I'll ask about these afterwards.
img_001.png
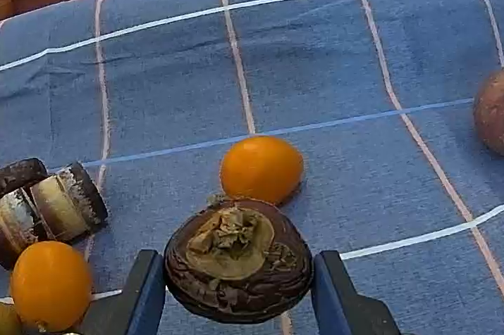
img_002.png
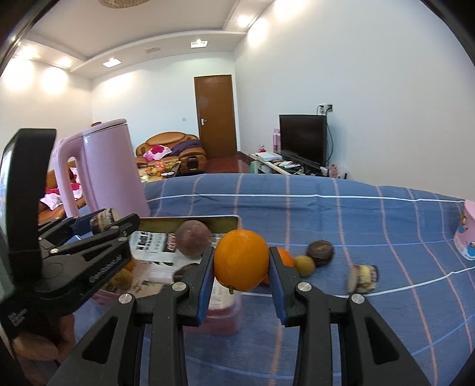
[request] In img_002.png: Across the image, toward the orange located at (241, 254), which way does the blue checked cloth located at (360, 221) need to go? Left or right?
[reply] Left.
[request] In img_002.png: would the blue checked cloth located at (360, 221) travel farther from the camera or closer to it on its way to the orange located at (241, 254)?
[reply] Closer.
